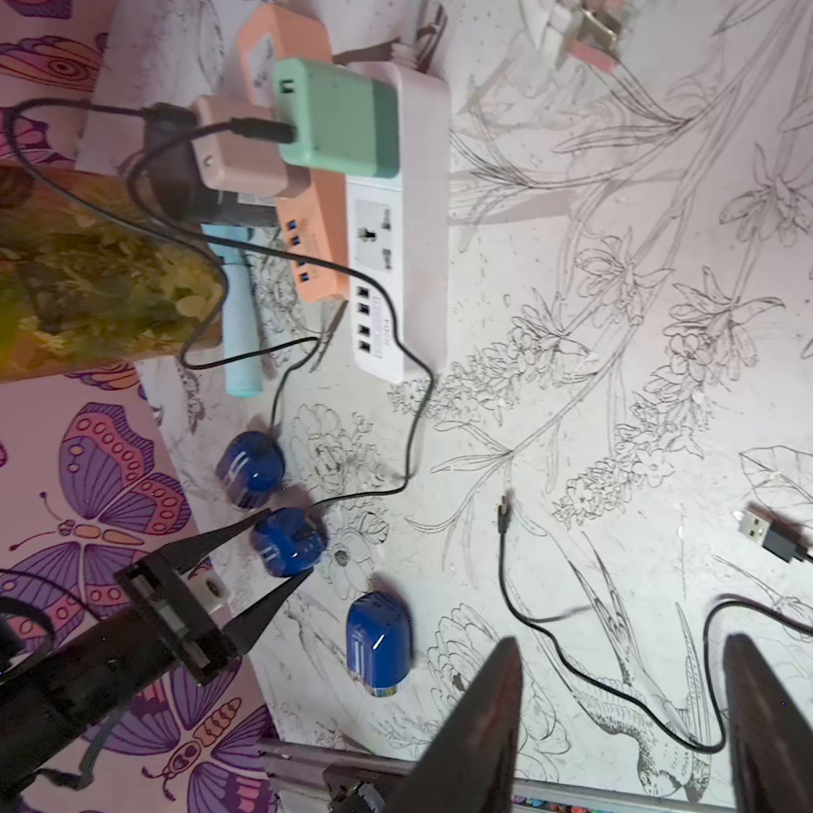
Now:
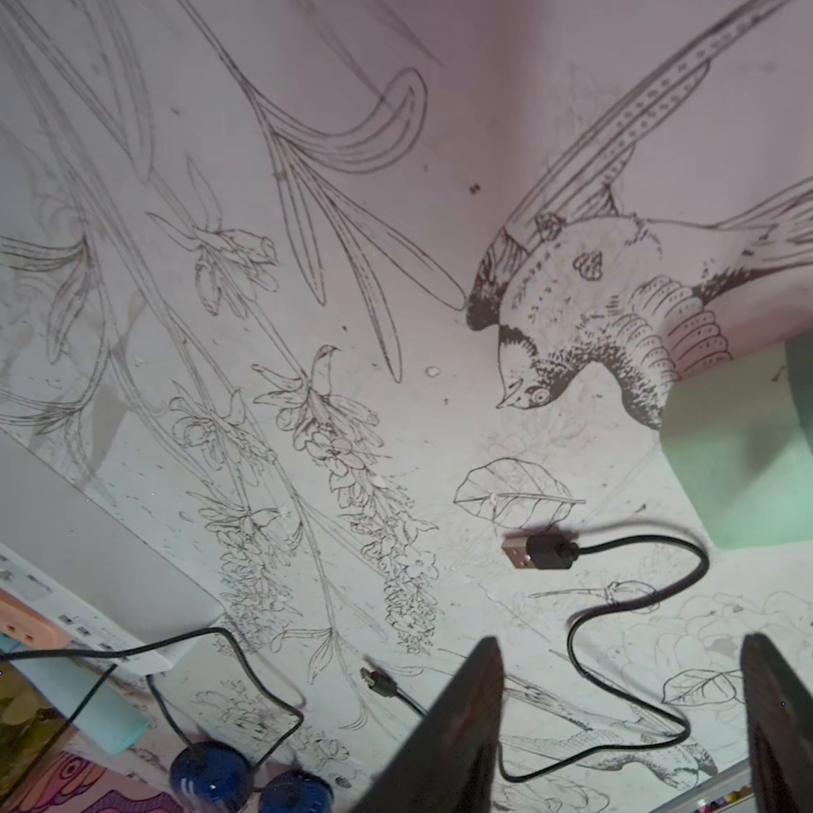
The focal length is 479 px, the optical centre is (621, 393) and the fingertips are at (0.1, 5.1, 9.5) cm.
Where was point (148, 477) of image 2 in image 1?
[517, 258]
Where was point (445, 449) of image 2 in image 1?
[780, 419]
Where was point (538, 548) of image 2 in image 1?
[780, 531]
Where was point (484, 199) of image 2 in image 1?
out of view
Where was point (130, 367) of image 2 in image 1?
[609, 198]
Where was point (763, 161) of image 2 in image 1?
out of view
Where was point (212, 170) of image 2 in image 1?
out of view
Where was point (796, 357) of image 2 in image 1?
out of view
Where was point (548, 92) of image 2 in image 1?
out of view
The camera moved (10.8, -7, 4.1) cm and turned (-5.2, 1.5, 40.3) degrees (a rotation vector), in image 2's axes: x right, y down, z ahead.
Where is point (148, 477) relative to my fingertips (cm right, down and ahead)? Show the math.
In image 1: (517, 258)
Lens distortion: small
With the camera's turn undone = (517, 258) rotated by (5.2, -1.5, -40.3) degrees = (423, 320)
Shift in x = 423 − 148 = 275 px
Pixels from centre = 423 − 621 = -198 px
Depth = (focal length × move right − pixels from centre × move ahead) / shift = (479 × 10.8 − (-198) × 4.1) / 275 = (5173.2 − (-811.8)) / 275 = 5985 / 275 = 21.8 cm
Right of the camera ≈ -21.6 cm
Down from the camera ≈ 3.6 cm
Offset = (right, down, depth) − fingertips = (-21.6, 3.6, 21.8) − (0.1, 5.1, 9.5) = (-21.7, -1.5, 12.3) cm
If I closed now, would that point be between the fingertips? no
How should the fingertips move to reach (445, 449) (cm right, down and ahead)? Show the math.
In image 1: (780, 419)
Lens distortion: small
With the camera's turn undone = (780, 419) rotated by (5.2, -1.5, -40.3) degrees = (733, 274)
Shift in x = 733 − 445 = 288 px
Pixels from centre = 733 − 621 = 112 px
Depth = (focal length × move right − pixels from centre × move ahead) / shift = (479 × 10.8 − 112 × 4.1) / 288 = (5173.2 − 459.2) / 288 = 4714 / 288 = 16.4 cm
Right of the camera = (x − centre x) × depth / focal length = (445 − 621) × 16.4 / 479 = -6.0 cm
Down from the camera = (y − centre y) × depth / focal length = (449 − 393) × 16.4 / 479 = 1.9 cm
Offset = (right, down, depth) − fingertips = (-6.0, 1.9, 16.4) − (0.1, 5.1, 9.5) = (-6.1, -3.2, 6.9) cm
If I closed now, would that point be between the fingertips? no
